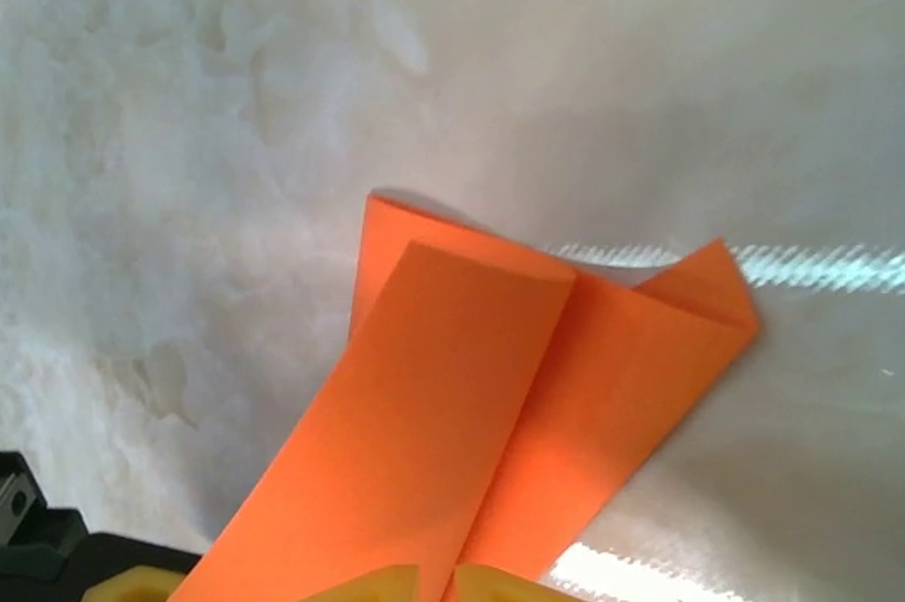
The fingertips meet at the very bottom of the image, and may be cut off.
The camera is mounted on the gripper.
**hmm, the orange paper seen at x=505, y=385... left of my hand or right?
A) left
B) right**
B

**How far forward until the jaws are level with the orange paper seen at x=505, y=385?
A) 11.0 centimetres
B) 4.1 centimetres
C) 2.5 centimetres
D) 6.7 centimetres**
C

